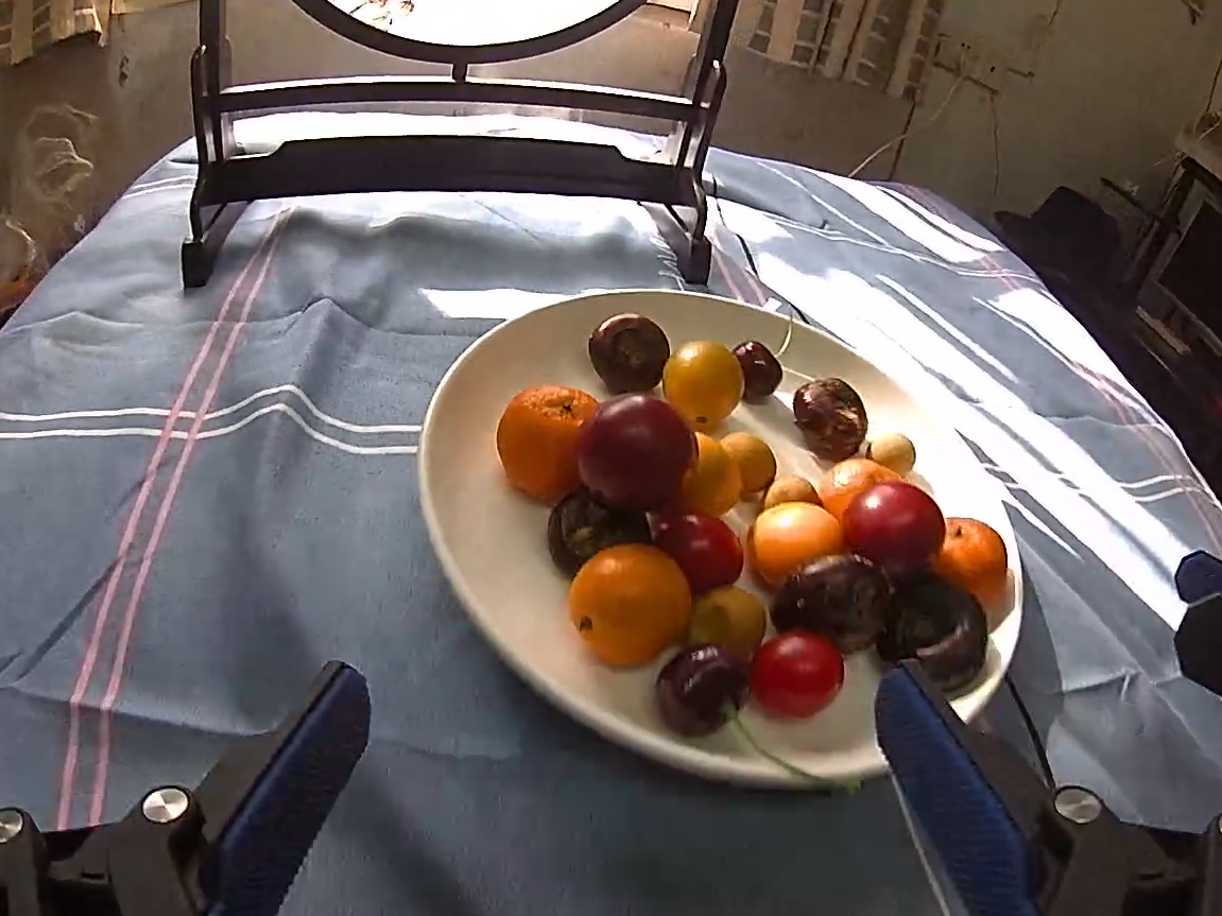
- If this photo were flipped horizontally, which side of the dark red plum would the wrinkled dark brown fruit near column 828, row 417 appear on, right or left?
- left
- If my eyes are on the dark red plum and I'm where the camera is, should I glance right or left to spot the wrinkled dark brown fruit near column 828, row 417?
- right
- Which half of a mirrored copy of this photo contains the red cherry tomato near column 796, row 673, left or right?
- left
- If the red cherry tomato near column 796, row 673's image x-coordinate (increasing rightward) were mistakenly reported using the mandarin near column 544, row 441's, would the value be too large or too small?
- too small
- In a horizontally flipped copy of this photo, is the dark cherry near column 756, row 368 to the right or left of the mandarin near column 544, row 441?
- left
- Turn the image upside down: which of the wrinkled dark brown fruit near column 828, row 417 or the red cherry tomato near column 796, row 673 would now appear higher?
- the red cherry tomato
